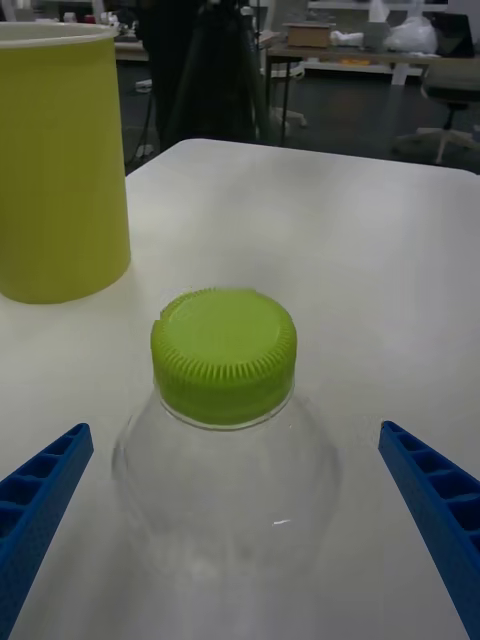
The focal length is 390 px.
Input: Give an estimate of the distance between the lime-green cap at [225, 353] and the spot at [447, 383]. Use centimetres.
Output: 32.1
Input: The spot at [59, 558] to the spot at [262, 602], how far, in centimetres?
Output: 12.2
Input: Please tell me the depth of the lime-green cap at [225, 353] as seen from the camera. Use centimetres.
Output: 7.7
Input: How much more depth does the spot at [358, 86] have than the spot at [59, 558], in centimetres?
Output: 500.3
Input: Tell me the distance between the camera and the spot at [445, 327]. Use centimetres.
Output: 39.3
Input: If I'm looking through this camera, how far away is the spot at [431, 390], in centimetres?
Output: 33.1
Input: Tell me the depth offset from the spot at [447, 383] to the spot at [161, 199]. Use centimetres.
Output: 28.6
Input: What's the depth of the spot at [262, 602] in this frame, in centimetres?
Output: 21.7
